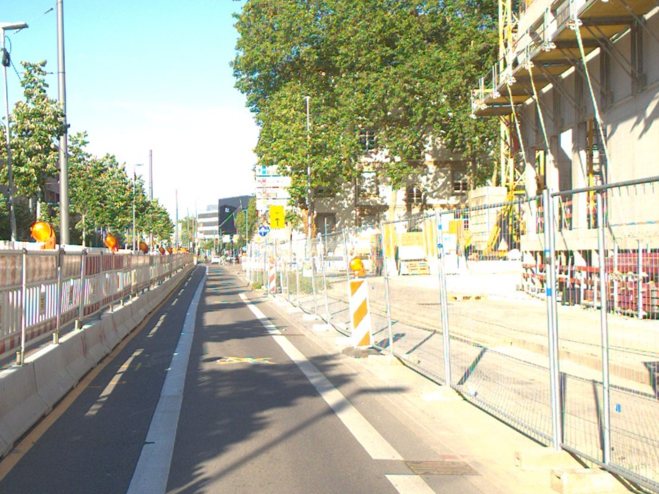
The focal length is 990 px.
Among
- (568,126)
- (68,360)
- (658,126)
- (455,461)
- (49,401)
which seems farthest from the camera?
(568,126)

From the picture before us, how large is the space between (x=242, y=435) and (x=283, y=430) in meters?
0.46

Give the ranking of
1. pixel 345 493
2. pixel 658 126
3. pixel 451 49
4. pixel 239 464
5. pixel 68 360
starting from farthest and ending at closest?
pixel 451 49
pixel 658 126
pixel 68 360
pixel 239 464
pixel 345 493

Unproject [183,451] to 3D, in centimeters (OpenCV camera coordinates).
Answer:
(-117, 157, 785)

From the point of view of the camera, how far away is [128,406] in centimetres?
998

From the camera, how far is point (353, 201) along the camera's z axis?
253ft

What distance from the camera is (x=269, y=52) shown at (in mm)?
65792

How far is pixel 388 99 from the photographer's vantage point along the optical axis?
216 ft

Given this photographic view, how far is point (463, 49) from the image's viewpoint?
68156 millimetres

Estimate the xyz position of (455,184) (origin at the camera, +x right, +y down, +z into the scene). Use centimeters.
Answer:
(975, -465, 7843)

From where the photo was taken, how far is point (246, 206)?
51.1 metres

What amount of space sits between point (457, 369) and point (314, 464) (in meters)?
6.33

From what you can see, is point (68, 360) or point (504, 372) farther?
point (504, 372)

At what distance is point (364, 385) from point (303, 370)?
1.56 meters

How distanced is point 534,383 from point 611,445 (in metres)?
3.68

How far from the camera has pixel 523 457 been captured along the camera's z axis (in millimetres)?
7879

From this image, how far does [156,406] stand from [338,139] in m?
58.5

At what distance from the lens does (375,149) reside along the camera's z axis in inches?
3052

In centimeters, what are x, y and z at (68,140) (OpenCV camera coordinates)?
(-869, -338, 3225)

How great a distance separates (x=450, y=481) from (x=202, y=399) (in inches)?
170

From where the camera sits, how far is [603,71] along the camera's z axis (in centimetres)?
3165

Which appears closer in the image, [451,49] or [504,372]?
[504,372]

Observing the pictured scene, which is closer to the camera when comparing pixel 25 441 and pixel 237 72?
pixel 25 441
